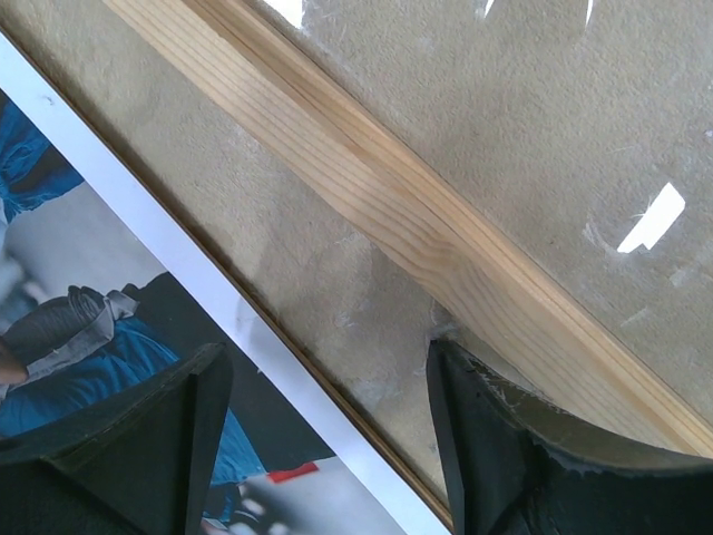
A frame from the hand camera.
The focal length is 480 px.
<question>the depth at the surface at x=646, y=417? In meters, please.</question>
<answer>It's roughly 0.134m from the lens.</answer>
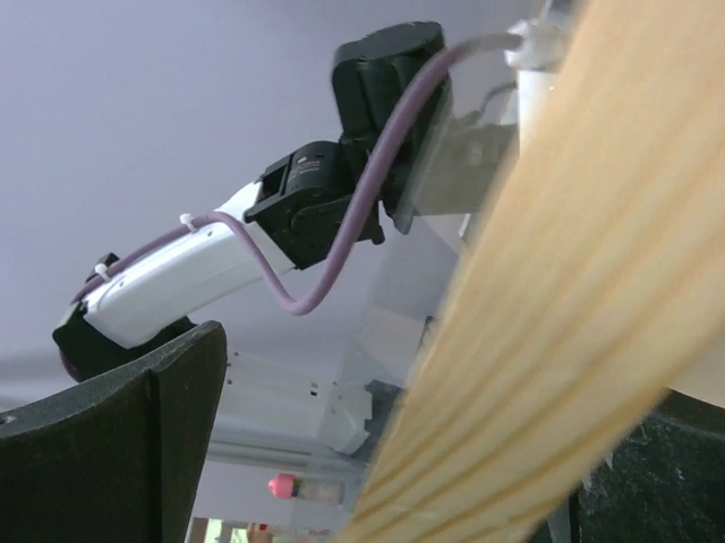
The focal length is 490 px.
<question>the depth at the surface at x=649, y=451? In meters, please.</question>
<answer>It's roughly 0.074m from the lens.</answer>
